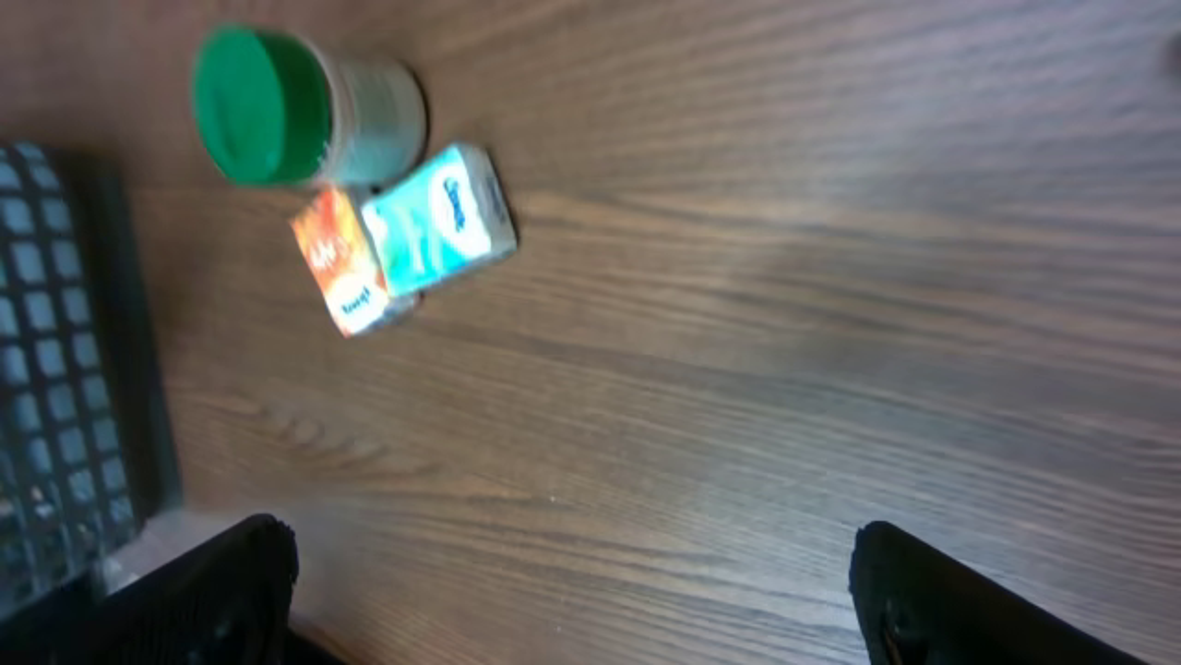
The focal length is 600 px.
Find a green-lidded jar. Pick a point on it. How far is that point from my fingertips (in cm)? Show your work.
Where the fingertips would meet: pixel (584, 549), depth: about 9.5 cm
Green-lidded jar: pixel (309, 117), depth: about 25.1 cm
Ahead = object depth - fingertip depth = 25.1 - 9.5 = 15.6 cm
Right of the fingertips: about -11.6 cm
Down from the fingertips: about -12.4 cm
Distance = sqrt(ahead^2 + right^2 + down^2) = sqrt(15.6^2 + (-11.6)^2 + (-12.4)^2) = 23.1 cm
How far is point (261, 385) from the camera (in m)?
0.451
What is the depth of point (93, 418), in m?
0.483
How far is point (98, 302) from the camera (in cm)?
48.0
